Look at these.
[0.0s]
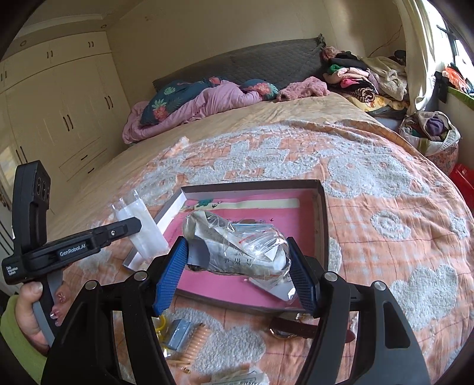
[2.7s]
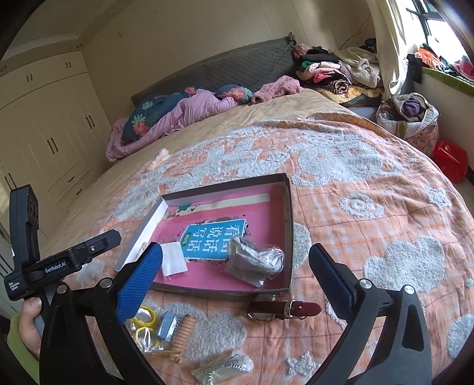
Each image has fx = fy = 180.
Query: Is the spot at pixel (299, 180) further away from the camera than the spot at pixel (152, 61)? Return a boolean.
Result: false
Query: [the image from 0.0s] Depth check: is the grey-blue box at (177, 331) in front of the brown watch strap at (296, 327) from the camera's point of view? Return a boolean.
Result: false
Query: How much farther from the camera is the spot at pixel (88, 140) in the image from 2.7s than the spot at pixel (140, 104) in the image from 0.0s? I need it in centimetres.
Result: 39.2
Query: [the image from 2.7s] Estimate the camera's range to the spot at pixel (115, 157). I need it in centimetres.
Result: 146.5
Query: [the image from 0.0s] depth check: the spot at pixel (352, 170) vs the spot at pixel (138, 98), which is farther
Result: spot at pixel (138, 98)
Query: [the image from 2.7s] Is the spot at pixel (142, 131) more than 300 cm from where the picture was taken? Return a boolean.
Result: false
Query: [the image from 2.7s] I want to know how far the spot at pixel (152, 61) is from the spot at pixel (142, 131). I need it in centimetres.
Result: 131.4
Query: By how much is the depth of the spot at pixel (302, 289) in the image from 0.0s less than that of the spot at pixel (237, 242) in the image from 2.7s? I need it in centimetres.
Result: 14.1
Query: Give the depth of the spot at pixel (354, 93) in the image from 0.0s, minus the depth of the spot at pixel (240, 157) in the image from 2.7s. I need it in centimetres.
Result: 50.4
